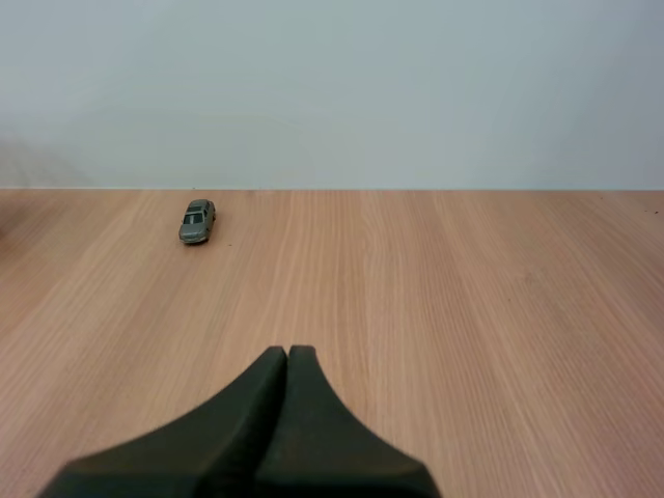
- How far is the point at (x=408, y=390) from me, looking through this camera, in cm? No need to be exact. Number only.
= 26
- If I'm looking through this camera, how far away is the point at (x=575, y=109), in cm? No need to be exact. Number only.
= 43
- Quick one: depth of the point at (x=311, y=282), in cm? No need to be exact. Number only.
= 35
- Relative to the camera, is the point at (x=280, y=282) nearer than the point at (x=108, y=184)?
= Yes
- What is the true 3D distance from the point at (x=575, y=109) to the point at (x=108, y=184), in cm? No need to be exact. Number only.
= 55
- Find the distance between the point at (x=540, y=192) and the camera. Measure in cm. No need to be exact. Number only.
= 48
